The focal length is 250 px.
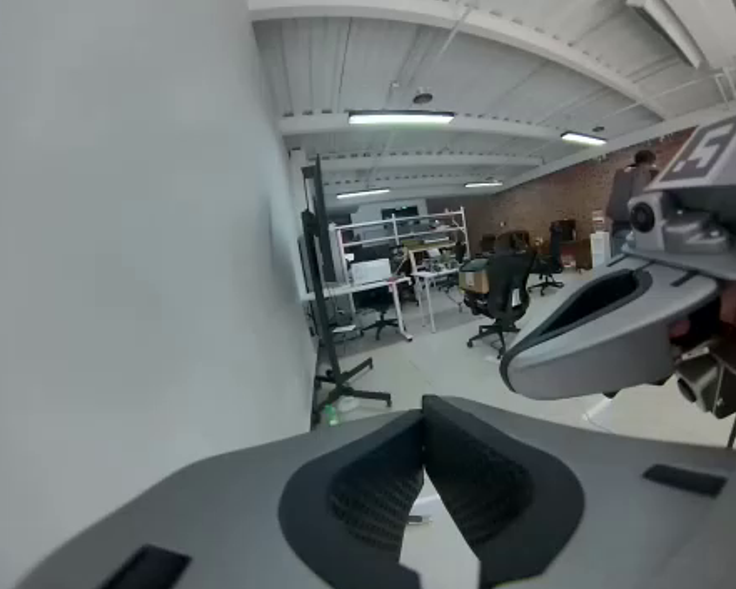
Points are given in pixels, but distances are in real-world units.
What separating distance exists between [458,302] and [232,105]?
12.289 feet

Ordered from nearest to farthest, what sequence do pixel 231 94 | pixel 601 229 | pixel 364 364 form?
pixel 231 94, pixel 364 364, pixel 601 229

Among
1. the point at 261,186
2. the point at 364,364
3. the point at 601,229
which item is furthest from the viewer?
the point at 601,229

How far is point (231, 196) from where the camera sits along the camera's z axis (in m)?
1.033

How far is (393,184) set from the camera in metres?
4.546

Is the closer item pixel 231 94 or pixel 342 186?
pixel 231 94

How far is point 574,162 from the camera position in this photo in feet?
11.925

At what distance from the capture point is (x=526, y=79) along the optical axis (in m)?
1.927

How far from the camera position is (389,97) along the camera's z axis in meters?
2.434

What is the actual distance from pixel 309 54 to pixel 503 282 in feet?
8.626

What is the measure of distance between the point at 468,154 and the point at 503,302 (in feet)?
11.704

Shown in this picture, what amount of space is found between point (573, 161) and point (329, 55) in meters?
4.974

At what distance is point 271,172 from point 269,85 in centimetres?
92.5

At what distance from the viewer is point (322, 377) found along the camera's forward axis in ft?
7.215

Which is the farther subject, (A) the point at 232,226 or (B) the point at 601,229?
(B) the point at 601,229

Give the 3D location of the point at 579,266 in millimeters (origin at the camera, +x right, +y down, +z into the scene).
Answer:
(4535, -573, 4230)

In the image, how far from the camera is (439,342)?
2.626 meters

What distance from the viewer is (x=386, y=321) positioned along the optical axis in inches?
129.12

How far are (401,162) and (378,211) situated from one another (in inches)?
40.51

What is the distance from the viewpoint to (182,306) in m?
0.594

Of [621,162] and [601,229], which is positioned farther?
[601,229]

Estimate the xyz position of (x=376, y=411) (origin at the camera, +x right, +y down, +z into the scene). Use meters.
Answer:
(0.041, 0.835, 1.730)

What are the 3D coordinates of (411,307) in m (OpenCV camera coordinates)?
(0.717, 0.229, 4.161)
